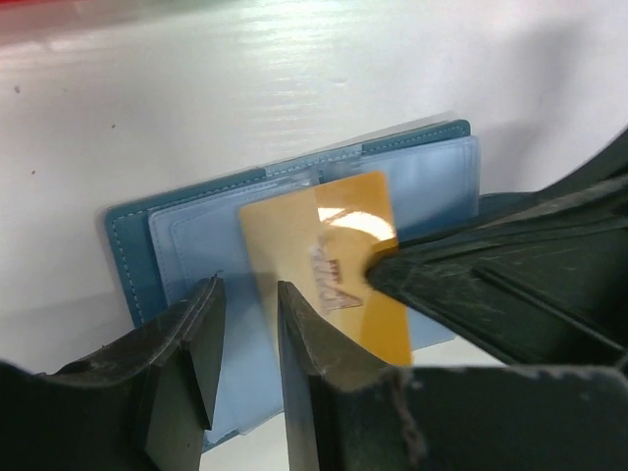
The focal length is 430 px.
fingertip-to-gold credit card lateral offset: Right: 1 inch.
